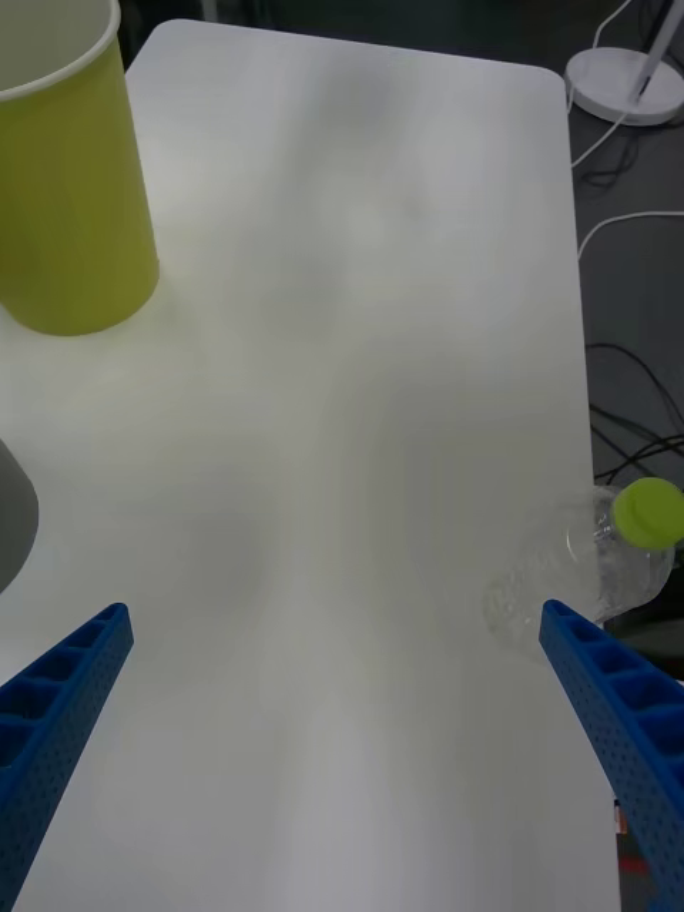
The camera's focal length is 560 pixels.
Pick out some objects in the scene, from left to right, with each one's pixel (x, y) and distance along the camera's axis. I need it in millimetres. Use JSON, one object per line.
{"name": "yellow-green paper cup", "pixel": [77, 251], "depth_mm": 452}
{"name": "clear plastic bottle", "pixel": [604, 553], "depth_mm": 268}
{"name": "black cable", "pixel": [604, 178], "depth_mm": 1878}
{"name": "white lamp stand", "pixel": [609, 83], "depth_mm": 2066}
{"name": "black cable", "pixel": [639, 429], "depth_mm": 1397}

